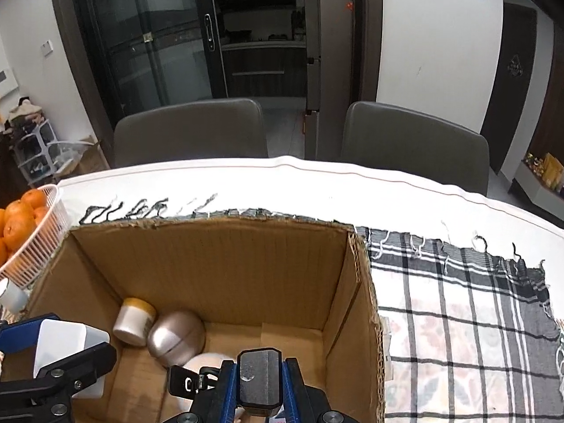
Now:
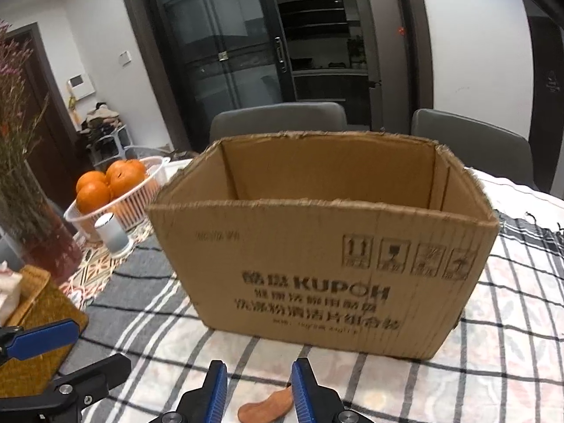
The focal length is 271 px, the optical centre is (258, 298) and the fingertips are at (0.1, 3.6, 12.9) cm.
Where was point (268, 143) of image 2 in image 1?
[119, 233]
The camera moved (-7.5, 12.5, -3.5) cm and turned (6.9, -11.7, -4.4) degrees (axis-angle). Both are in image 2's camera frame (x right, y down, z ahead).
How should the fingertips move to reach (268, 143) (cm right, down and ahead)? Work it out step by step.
Same point in image 1: (119, 233)
Lens distortion: too large to triangulate
Depth by eye ≈ 24.5 cm
Right of the camera ≈ 1.1 cm
Down from the camera ≈ -15.8 cm
From the fingertips = (right, down, depth) − fingertips = (1.1, -15.8, 24.5) − (0.1, 3.6, 12.9) = (1.0, -19.4, 11.6) cm
If I closed now, would that point be between the fingertips? no
